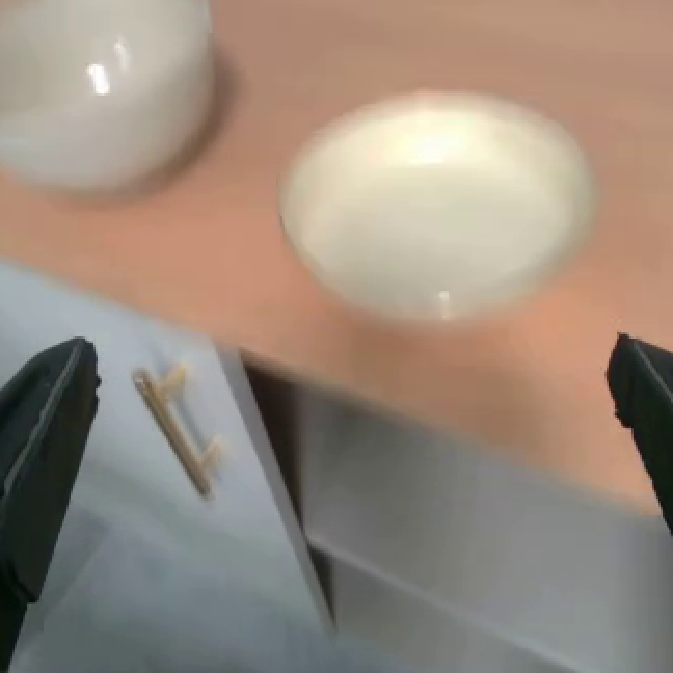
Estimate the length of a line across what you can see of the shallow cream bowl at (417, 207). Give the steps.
Real span ~ 15.4 cm
Endpoints: (281, 207), (593, 207)
Span in the image = 593 - 281 = 312 px
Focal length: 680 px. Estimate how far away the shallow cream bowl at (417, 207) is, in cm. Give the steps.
Depth = focal length * real span / span in the image = 680 * 15.4 / 312 = 33.6 cm
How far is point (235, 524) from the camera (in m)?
0.661
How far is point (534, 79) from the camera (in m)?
0.418
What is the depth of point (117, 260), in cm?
37.7
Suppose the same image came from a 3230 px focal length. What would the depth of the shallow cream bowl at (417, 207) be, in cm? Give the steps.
Depth = focal length * real span / span in the image = 3230 * 15.4 / 312 = 159.4 cm
